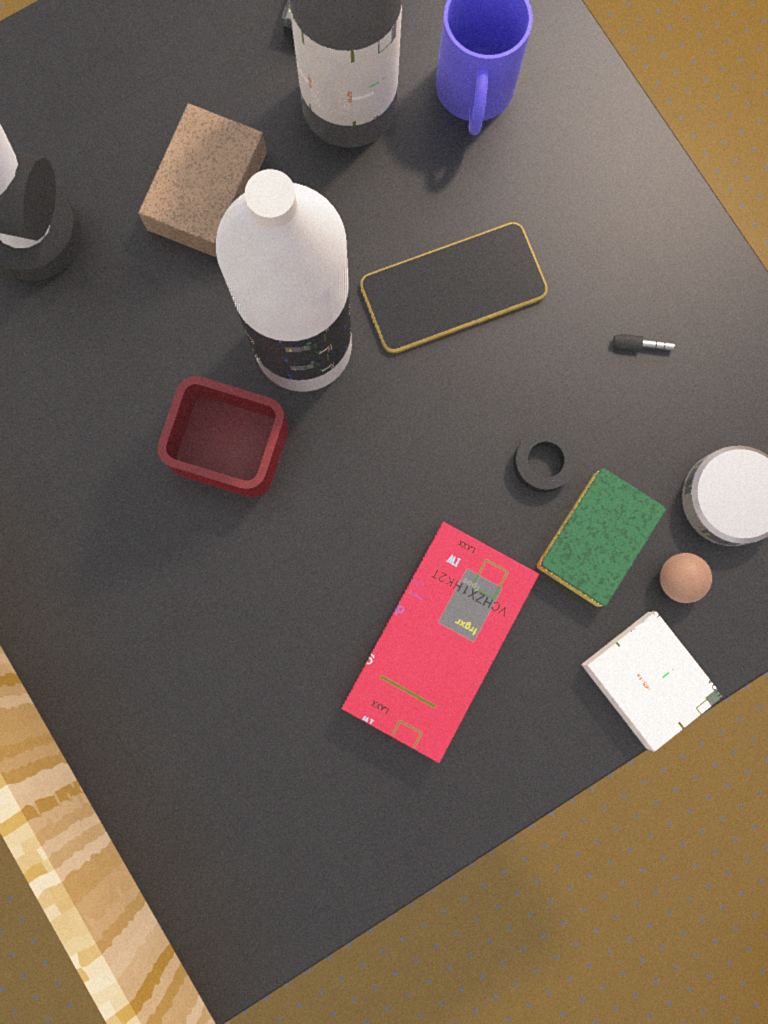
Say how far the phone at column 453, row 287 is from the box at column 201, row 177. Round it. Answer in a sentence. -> Taking depth into account, the phone at column 453, row 287 and the box at column 201, row 177 are 24 cm apart.
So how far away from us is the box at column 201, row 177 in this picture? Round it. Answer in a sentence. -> The camera is separated from the box at column 201, row 177 by 89 cm.
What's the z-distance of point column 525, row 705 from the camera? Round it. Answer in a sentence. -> Relative to the camera, point column 525, row 705 sits at a depth of 87 cm.
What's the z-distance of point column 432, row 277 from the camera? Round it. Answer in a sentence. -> The depth of point column 432, row 277 is 91 cm.
